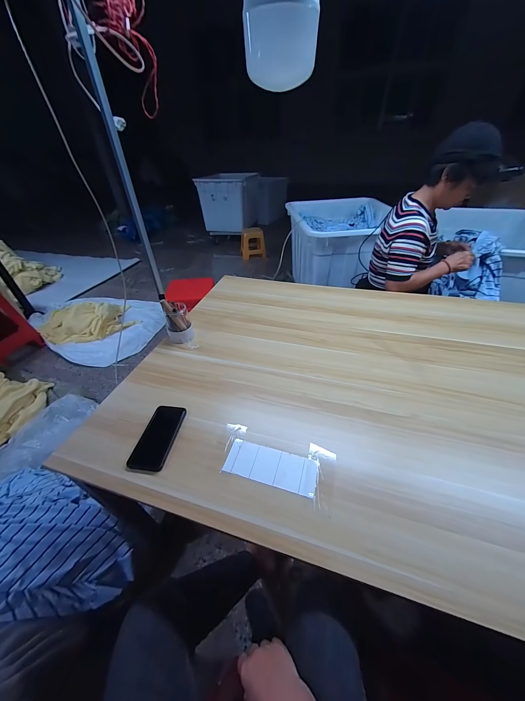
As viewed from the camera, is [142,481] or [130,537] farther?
[130,537]

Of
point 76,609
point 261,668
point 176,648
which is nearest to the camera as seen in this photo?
point 261,668

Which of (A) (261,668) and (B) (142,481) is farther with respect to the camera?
(B) (142,481)

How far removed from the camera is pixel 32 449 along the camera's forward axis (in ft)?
4.103

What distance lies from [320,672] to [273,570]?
0.393 metres

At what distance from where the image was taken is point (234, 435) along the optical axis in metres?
0.575

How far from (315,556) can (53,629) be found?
31.94 inches

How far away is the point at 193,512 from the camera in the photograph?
469 mm

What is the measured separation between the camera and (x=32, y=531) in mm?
745

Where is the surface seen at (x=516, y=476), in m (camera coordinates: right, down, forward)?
(0.494, 0.244, 0.487)

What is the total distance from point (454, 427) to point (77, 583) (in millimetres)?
1131

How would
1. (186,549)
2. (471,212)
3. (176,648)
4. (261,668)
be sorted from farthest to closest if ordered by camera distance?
(471,212) > (186,549) > (176,648) > (261,668)

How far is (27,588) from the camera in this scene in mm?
695

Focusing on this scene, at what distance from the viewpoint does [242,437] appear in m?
0.574

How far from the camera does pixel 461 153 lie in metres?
0.842

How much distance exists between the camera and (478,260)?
42.97 inches

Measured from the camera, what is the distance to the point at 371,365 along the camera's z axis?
0.753m

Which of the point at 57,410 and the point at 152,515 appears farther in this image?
the point at 57,410

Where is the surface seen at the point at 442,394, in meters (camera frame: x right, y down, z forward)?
(0.453, 0.111, 0.630)

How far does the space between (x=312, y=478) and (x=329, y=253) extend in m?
1.326

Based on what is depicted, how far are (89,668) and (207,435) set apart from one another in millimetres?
803

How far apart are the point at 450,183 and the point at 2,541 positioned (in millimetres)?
1816

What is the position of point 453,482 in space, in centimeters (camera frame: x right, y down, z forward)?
(37.4, 25.8, 49.3)
